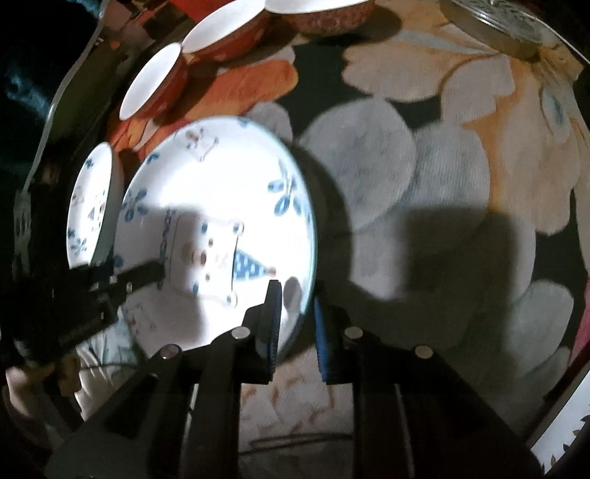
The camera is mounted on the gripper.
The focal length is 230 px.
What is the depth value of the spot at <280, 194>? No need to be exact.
Estimated at 5 inches.
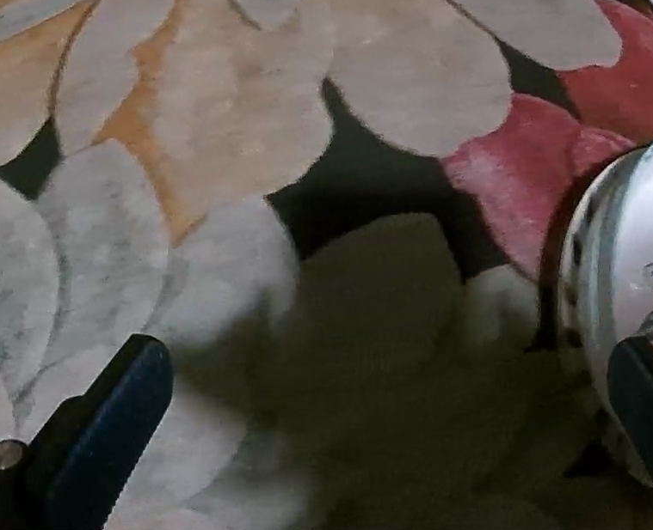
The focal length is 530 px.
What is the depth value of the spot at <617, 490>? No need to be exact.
Estimated at 9 inches.
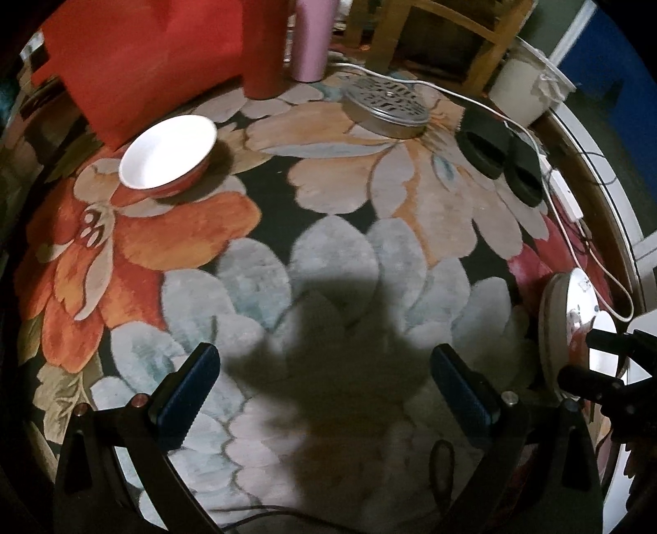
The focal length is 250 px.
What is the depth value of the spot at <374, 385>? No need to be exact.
Estimated at 8 inches.
